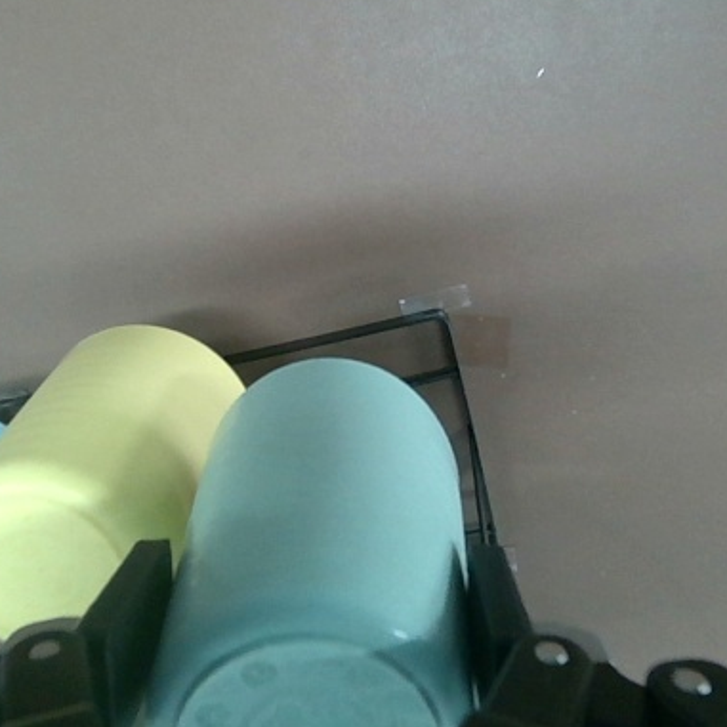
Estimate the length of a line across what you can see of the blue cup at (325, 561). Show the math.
True span ≈ 5.6 cm
Edges: (182, 561), (464, 561)
Span in the image = 464 - 182 = 282 px
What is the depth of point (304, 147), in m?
0.314
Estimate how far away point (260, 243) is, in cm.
32.5
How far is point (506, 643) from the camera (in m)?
0.118
